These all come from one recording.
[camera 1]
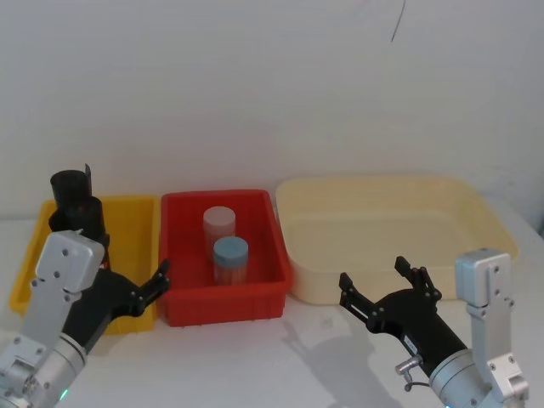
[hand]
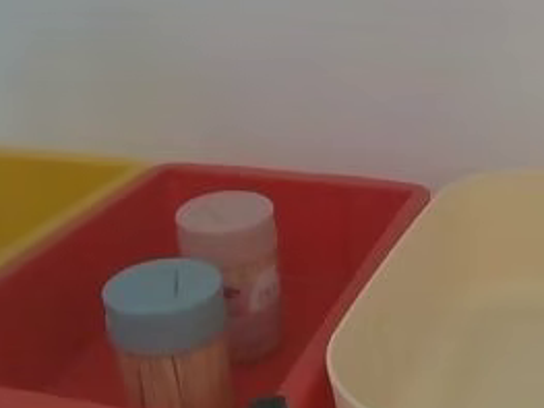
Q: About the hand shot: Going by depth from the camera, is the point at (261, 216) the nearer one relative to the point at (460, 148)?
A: yes
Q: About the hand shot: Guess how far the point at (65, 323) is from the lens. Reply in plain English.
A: The point at (65, 323) has a depth from the camera of 44.1 centimetres.
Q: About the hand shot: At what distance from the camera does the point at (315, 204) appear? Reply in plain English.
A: The image puts the point at (315, 204) at a depth of 49.1 centimetres.
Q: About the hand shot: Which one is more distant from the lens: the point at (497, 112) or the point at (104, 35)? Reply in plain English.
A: Of the point at (497, 112) and the point at (104, 35), the one sitting further away is the point at (104, 35).
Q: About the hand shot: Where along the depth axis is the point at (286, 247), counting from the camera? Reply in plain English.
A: From the lens, the point at (286, 247) is about 50.1 centimetres away.
